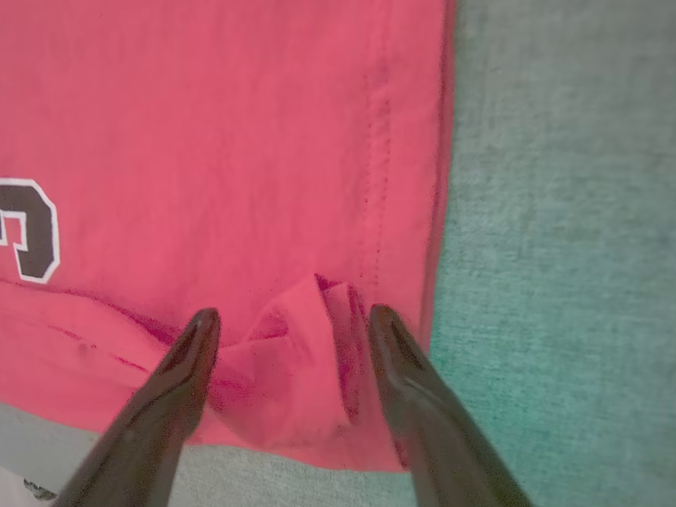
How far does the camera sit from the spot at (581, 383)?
4.2 inches

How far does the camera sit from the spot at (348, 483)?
5.3 inches

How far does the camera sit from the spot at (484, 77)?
4.0 inches

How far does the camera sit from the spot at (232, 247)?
4.9 inches

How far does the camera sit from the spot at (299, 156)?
4.5 inches

